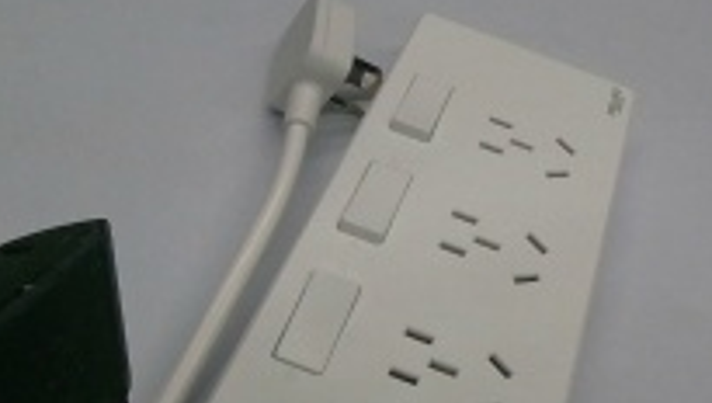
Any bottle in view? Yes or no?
no
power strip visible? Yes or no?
yes
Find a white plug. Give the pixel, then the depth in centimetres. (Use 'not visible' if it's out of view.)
(x=314, y=50), 25.0 cm
